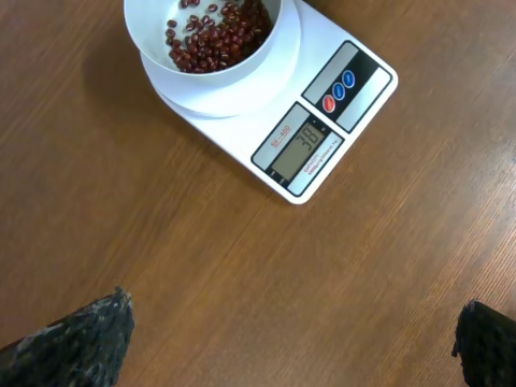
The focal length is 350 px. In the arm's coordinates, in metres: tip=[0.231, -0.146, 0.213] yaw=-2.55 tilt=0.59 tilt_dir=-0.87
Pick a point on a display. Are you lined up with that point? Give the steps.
Display: pixel (307, 139)
Spot straight below the gripper: (316, 263)
Error right in the picture ~ -0.008 m
Error up in the picture ~ 0.110 m
Picture right, in the arm's axes = (cos(yaw), sin(yaw)) = (cos(-2.55), sin(-2.55)) = (-0.830, -0.558)
Picture up, in the arm's axes = (-sin(yaw), cos(yaw)) = (0.558, -0.830)
Move = error right * picture right + error up * picture up = -0.008 * (-0.830, -0.558) + 0.110 * (0.558, -0.830) = (0.068, -0.087) m
New position = tip + move = (0.231, -0.146) + (0.068, -0.087) = (0.299, -0.233) m
Distance to move = sqrt(0.068**2 + (-0.087)**2) = 0.110 m
Lined up (within 0.02 m)? 0.110 >= 0.02, so no
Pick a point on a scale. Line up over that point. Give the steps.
Scale: pixel (286, 118)
Spot straight below the gripper: (316, 263)
Error right in the picture ~ -0.027 m
Error up in the picture ~ 0.128 m
Picture right, in the arm's axes = (cos(yaw), sin(yaw)) = (cos(-2.55), sin(-2.55)) = (-0.830, -0.558)
Picture up, in the arm's axes = (-sin(yaw), cos(yaw)) = (0.558, -0.830)
Move = error right * picture right + error up * picture up = -0.027 * (-0.830, -0.558) + 0.128 * (0.558, -0.830) = (0.094, -0.091) m
New position = tip + move = (0.231, -0.146) + (0.094, -0.091) = (0.325, -0.237) m
Distance to move = sqrt(0.094**2 + (-0.091)**2) = 0.131 m
Lined up already (within 0.02 m)? 0.131 >= 0.02, so no
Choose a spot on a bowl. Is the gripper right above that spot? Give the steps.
Bowl: pixel (141, 17)
Spot straight below the gripper: (316, 263)
Error right in the picture ~ -0.137 m
Error up in the picture ~ 0.194 m
Picture right, in the arm's axes = (cos(yaw), sin(yaw)) = (cos(-2.55), sin(-2.55)) = (-0.830, -0.558)
Picture up, in the arm's axes = (-sin(yaw), cos(yaw)) = (0.558, -0.830)
Move = error right * picture right + error up * picture up = -0.137 * (-0.830, -0.558) + 0.194 * (0.558, -0.830) = (0.222, -0.085) m
New position = tip + move = (0.231, -0.146) + (0.222, -0.085) = (0.453, -0.231) m
Distance to move = sqrt(0.222**2 + (-0.085)**2) = 0.238 m
Lined up (within 0.02 m)? 0.238 >= 0.02, so no
